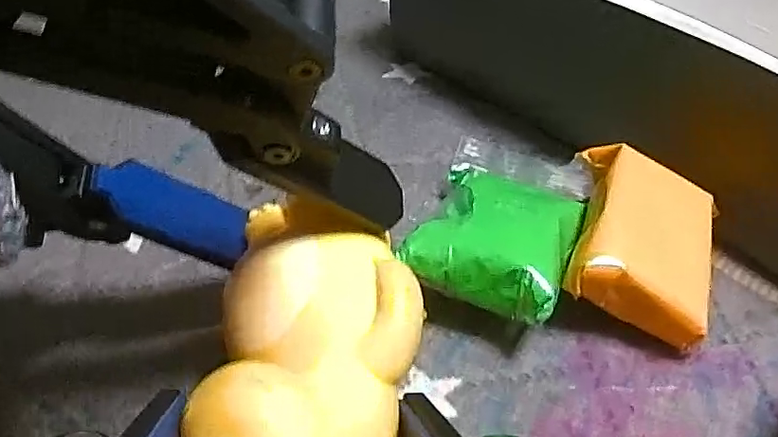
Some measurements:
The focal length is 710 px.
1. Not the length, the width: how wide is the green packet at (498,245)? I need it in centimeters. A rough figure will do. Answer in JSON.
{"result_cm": 4}
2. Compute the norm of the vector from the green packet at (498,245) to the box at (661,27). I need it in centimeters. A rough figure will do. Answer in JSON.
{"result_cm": 10}
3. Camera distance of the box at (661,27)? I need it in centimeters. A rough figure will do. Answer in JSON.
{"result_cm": 21}
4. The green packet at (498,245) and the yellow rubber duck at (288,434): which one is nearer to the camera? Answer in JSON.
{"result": "yellow rubber duck"}
